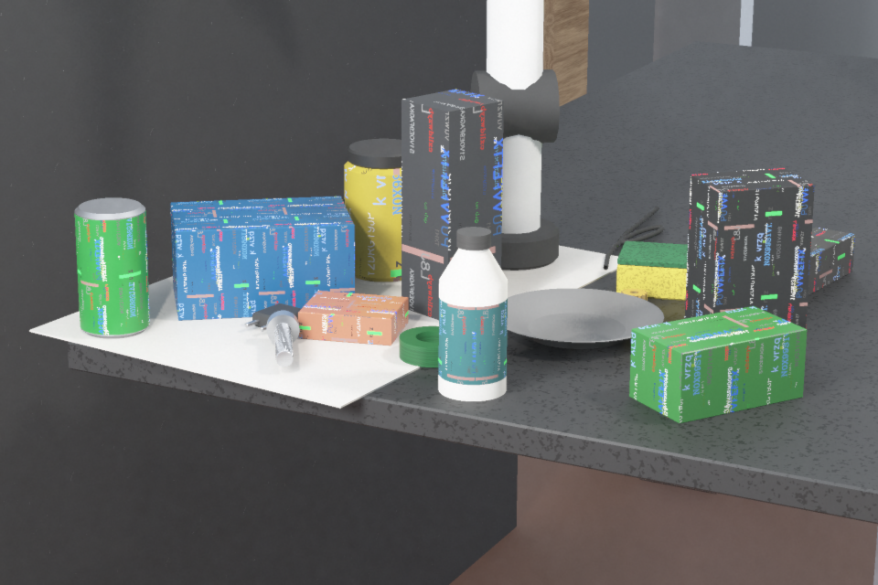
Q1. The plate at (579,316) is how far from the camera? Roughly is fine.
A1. Depth: 7 feet.

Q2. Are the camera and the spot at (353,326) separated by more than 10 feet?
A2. No

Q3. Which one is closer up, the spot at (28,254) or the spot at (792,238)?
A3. The spot at (792,238) is nearer the lens.

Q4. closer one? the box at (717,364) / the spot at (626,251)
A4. Should be the box at (717,364).

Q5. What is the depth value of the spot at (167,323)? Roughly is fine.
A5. Close to 7 feet.

